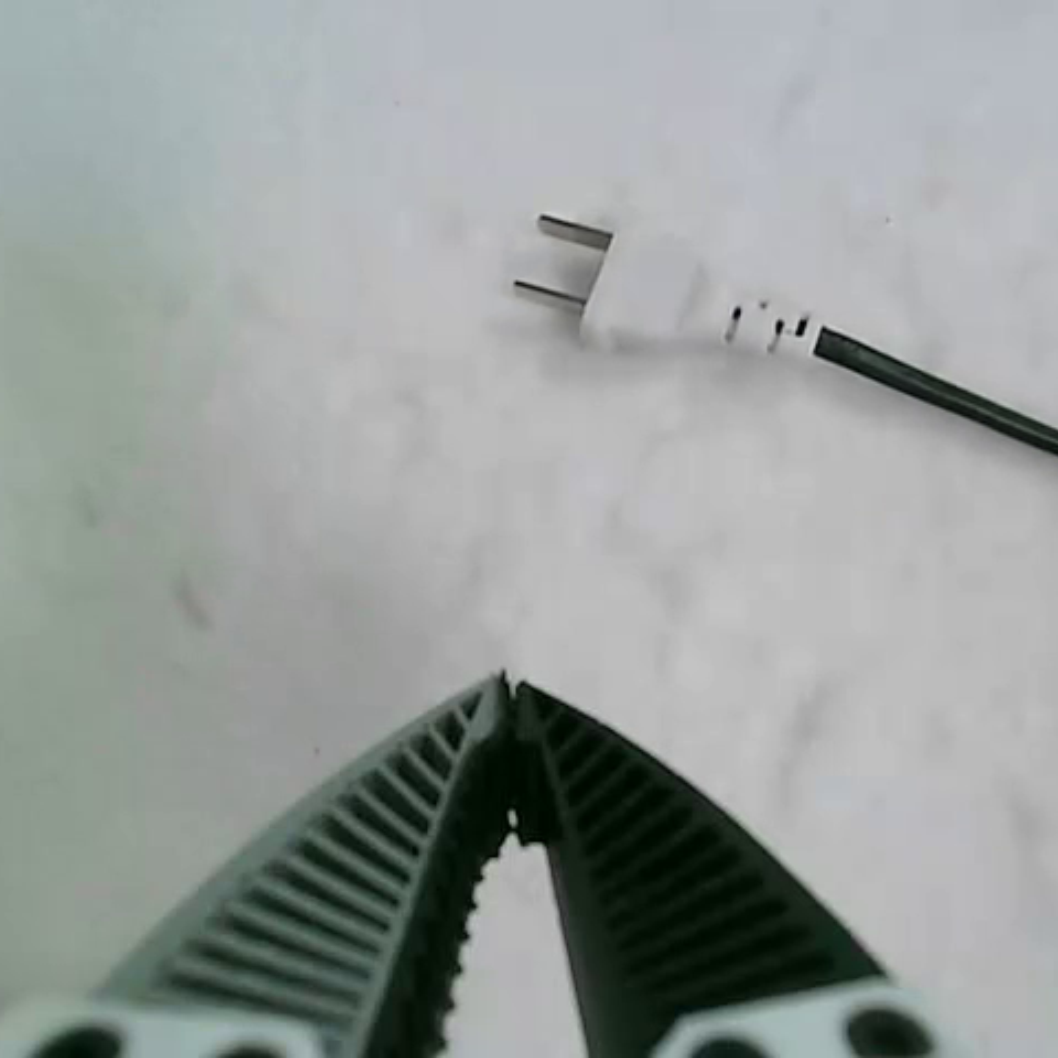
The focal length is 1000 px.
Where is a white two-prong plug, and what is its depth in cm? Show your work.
Position in the image: (653, 296)
Edges: (658, 344), (676, 240)
Apparent size = √((676 - 658)² + (344 - 240)²) = 106 px
Actual size ≈ 1.6 cm
Distance = focal length × actual size / apparent size = 1000 × 1.6 / 106 = 15.1 cm
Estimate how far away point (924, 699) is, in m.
0.15
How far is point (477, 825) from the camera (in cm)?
10.7
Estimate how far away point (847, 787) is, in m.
0.15
